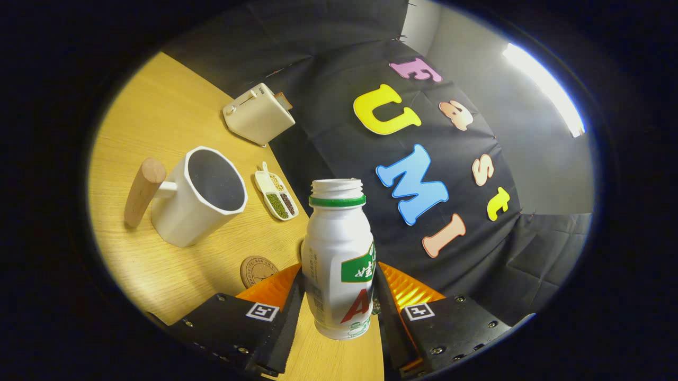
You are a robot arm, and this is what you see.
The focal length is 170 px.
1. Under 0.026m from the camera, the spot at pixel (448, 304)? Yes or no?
no
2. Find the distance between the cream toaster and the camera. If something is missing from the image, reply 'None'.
0.501m
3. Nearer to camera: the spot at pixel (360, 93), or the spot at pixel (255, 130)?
the spot at pixel (255, 130)
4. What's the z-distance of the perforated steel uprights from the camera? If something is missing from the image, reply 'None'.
None
